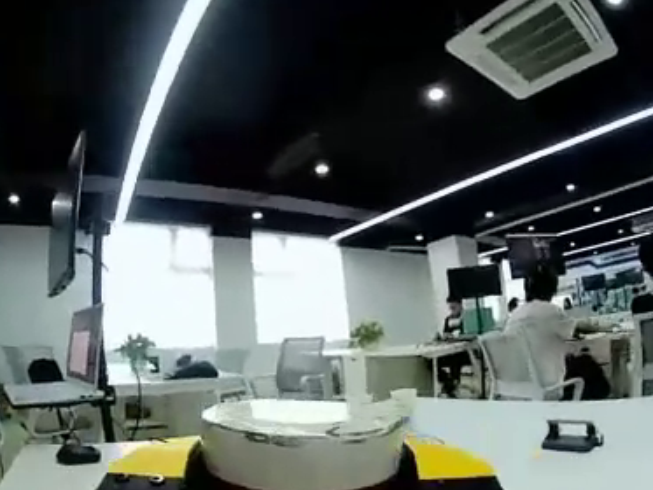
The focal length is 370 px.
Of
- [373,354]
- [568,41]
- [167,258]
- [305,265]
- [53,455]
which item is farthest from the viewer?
[305,265]

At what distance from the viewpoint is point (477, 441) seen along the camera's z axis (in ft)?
2.10

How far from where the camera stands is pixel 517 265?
9.284 feet

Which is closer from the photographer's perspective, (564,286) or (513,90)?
(513,90)

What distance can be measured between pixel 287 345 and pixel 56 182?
3.07 m

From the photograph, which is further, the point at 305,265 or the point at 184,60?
the point at 305,265

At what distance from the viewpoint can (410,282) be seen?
605.3cm

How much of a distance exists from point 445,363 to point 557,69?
3333 mm

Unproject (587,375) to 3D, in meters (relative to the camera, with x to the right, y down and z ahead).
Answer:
(1.706, 0.771, 1.838)

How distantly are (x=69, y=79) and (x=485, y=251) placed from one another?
20.141ft

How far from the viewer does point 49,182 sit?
321.3 cm

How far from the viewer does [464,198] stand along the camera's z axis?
5.12 m

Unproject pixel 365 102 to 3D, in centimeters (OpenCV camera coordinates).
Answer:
(35.5, -126.5, 310.0)

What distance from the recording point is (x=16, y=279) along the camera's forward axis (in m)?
3.19

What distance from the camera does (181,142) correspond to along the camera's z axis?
3.30 m

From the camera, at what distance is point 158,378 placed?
79.48 inches

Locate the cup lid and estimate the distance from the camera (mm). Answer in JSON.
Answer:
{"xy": [303, 473], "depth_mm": 78}

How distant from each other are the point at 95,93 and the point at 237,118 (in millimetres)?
1274
